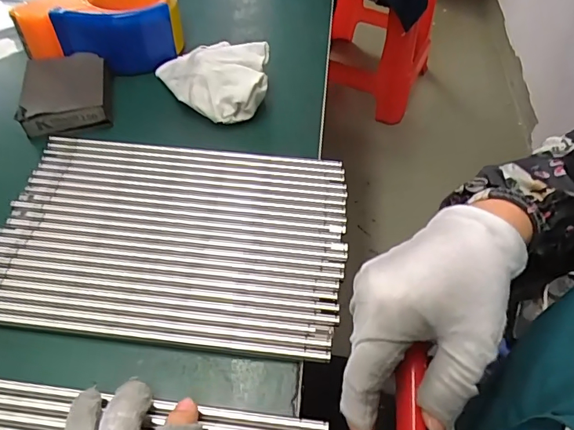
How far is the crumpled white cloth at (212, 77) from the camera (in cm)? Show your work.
Endpoints: (156, 76), (267, 76)
Physical size: about 10.2 cm
Apparent size = 267 - 156 = 111 px
Focal length: about 450 px
Distance = focal length * physical size / apparent size = 450 * 10.2 / 111 = 41.4 cm
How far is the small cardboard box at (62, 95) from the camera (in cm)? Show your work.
Endpoints: (19, 98), (111, 98)
Physical size: about 8.3 cm
Apparent size = 111 - 19 = 92 px
Distance = focal length * physical size / apparent size = 450 * 8.3 / 92 = 40.6 cm
